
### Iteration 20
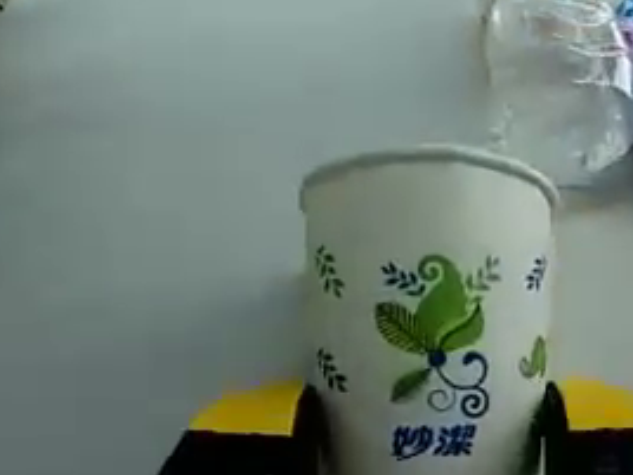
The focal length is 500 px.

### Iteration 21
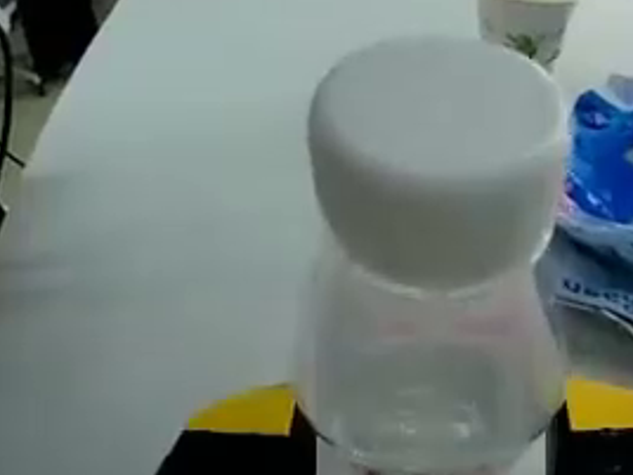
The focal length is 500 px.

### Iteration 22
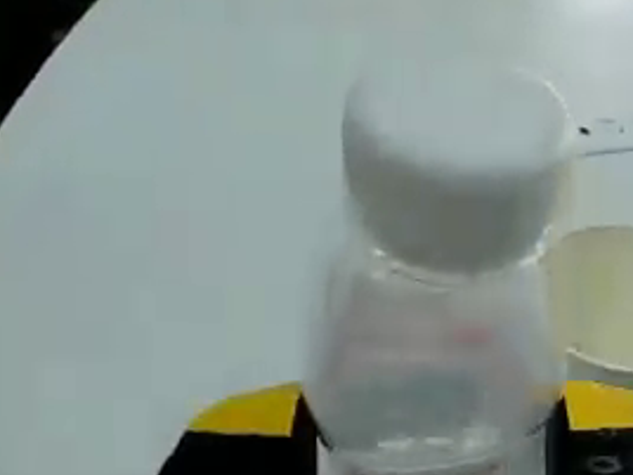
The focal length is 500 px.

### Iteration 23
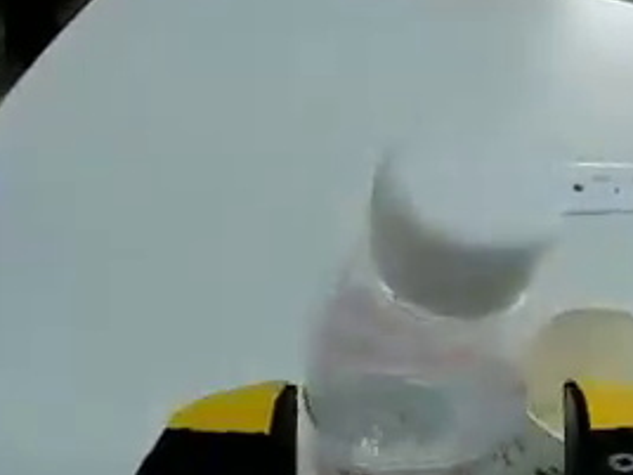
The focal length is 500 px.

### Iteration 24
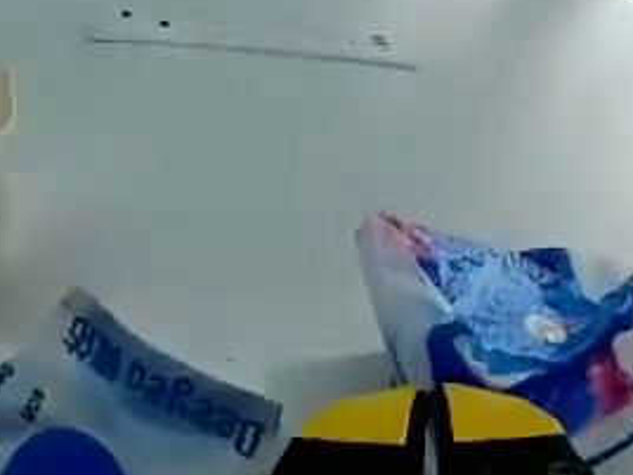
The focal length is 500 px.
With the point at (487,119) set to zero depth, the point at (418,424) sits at -0.302 m.
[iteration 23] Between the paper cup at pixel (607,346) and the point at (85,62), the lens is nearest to the paper cup at pixel (607,346).
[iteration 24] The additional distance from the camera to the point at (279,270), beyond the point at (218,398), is 0.076 m.
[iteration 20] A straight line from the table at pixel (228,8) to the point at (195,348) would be 0.176 m long.
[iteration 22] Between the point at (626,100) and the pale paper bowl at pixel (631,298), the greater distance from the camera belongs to the point at (626,100).
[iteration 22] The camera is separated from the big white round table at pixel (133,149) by 0.355 m.
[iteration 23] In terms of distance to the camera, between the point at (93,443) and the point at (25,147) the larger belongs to the point at (25,147).
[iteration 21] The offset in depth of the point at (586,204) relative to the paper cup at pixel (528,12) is -0.045 m.
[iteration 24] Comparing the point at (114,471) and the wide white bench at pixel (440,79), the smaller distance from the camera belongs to the point at (114,471).
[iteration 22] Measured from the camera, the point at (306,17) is 0.502 m away.
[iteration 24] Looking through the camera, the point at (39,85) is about 0.276 m away.
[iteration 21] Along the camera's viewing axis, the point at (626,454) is 0.066 m out.
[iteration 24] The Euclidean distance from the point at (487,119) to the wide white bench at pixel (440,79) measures 0.058 m.
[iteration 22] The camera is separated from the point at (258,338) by 0.242 m.
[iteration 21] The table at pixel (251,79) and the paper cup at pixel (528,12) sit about 0.218 m from each other.
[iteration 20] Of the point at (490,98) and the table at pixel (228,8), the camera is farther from the table at pixel (228,8).
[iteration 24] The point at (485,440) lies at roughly 0.087 m from the camera.
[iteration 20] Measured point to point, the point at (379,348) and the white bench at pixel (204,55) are 0.183 m apart.
